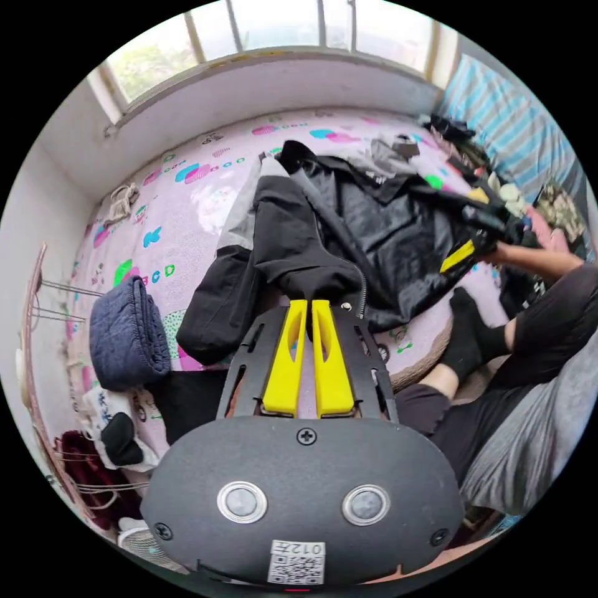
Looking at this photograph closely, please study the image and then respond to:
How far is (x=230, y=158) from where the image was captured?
2.322ft

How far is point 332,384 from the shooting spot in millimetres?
69

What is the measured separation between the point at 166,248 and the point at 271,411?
2.668 feet

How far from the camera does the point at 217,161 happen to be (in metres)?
0.715

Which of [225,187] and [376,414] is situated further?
[225,187]

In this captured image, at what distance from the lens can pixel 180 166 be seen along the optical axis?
752 millimetres

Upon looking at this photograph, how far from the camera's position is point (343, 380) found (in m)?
0.070

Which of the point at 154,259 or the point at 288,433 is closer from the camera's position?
the point at 288,433

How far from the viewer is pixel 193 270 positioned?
0.553 m

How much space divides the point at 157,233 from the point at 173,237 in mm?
132

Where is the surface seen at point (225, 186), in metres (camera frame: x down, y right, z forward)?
(-0.530, -0.345, 0.645)

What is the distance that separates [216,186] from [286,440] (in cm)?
93.2

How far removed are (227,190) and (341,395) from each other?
0.851 meters

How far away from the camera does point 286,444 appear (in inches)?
1.73

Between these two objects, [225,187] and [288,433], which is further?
[225,187]

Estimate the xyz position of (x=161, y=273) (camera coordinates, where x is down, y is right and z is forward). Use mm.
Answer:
(-119, -557, 558)

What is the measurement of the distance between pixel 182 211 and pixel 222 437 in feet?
3.006

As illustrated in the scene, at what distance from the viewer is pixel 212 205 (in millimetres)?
622

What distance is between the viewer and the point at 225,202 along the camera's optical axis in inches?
24.34

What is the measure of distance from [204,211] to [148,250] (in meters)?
0.319

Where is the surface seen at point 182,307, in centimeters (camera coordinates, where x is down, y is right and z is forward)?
(1.3, -40.9, 52.0)
